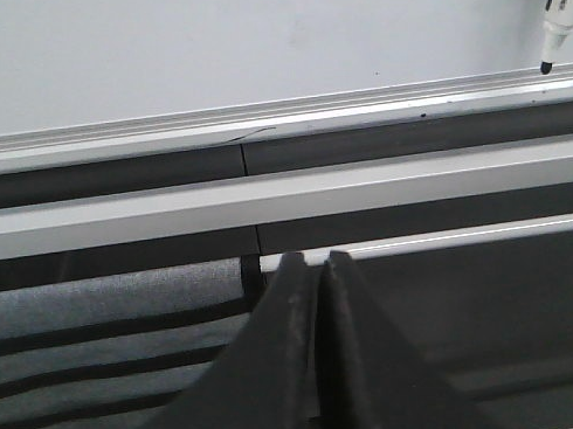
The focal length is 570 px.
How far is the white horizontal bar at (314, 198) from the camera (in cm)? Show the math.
Physical size ≈ 2.5 cm
Edge pixels: (311, 170), (317, 215)
Size in the image = √((317 - 311)² + (215 - 170)²) = 45 px
Distance = focal length × physical size / size in the image = 570 × 2.5 / 45 = 31.7 cm
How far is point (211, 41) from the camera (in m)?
0.26
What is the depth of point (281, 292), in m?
0.09
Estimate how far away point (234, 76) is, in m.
0.27
